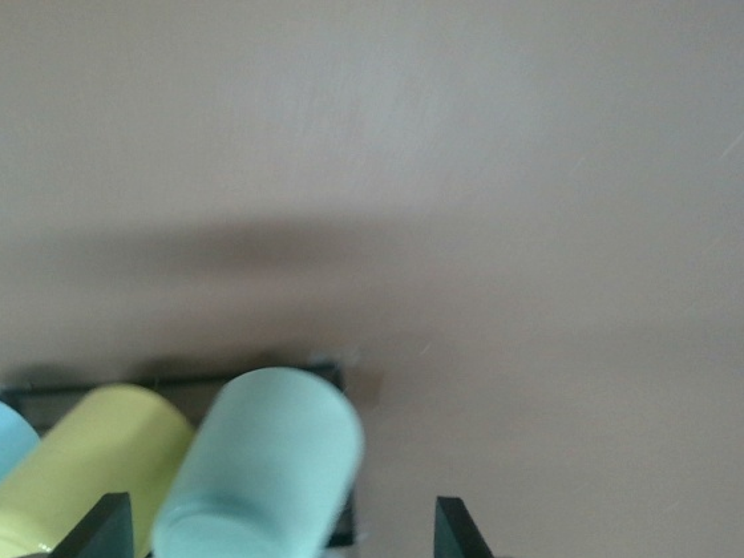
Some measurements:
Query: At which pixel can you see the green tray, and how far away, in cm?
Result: This image doesn't seem to have a green tray in it.
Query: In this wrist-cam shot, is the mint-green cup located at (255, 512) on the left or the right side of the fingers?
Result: Left.
